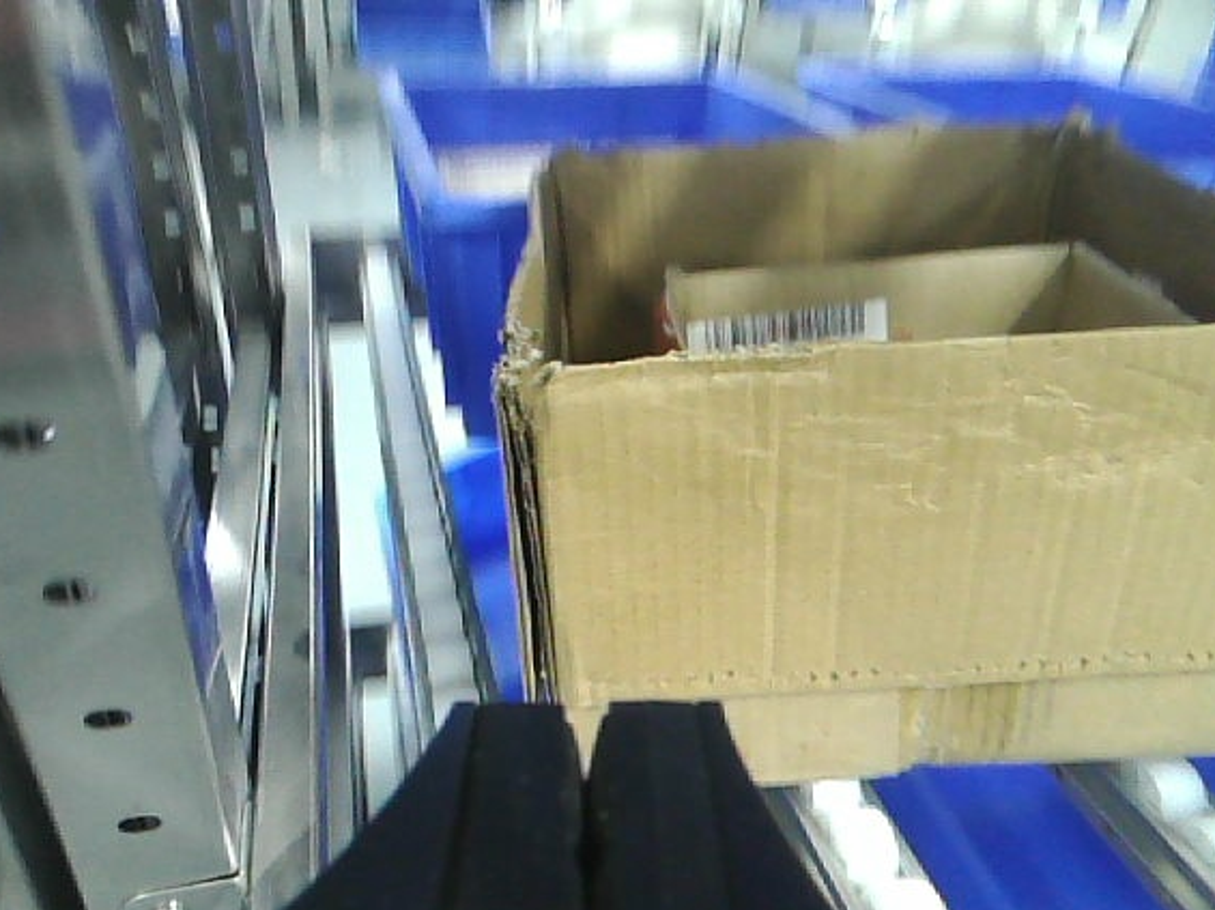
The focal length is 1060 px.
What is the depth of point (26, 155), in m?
0.198
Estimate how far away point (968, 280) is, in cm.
51.3
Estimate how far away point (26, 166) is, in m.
0.199
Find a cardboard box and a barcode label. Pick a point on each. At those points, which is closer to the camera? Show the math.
Cardboard box: pixel (962, 547), depth: about 34.9 cm
Barcode label: pixel (852, 321), depth: about 50.9 cm
Compare the depths: 34.9 < 50.9
Closer: cardboard box
